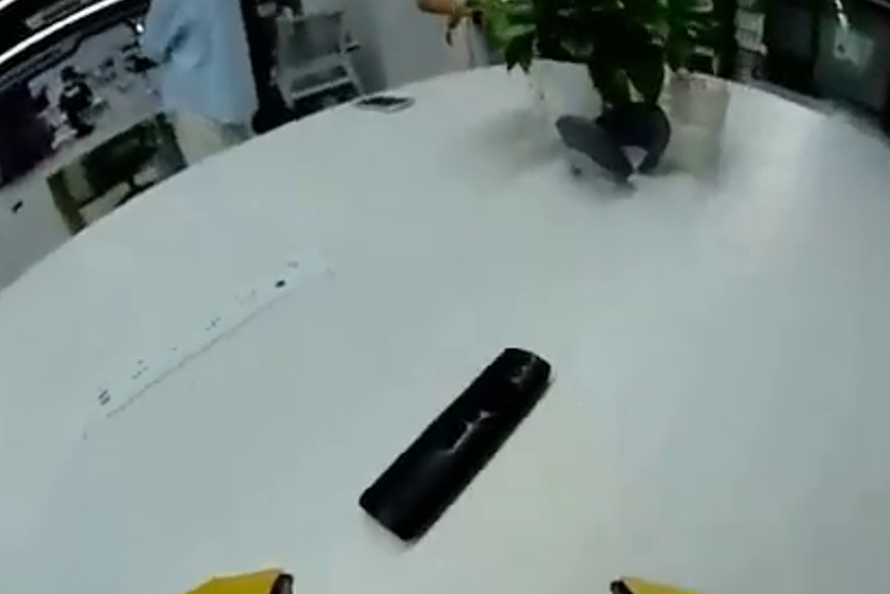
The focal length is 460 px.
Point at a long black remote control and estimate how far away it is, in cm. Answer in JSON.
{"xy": [455, 444], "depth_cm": 26.5}
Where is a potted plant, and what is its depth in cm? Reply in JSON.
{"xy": [599, 11], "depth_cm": 45.0}
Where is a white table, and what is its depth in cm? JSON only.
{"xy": [717, 357], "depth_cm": 31.2}
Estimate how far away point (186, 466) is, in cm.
27.3
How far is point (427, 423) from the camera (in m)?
0.29
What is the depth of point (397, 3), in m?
2.06
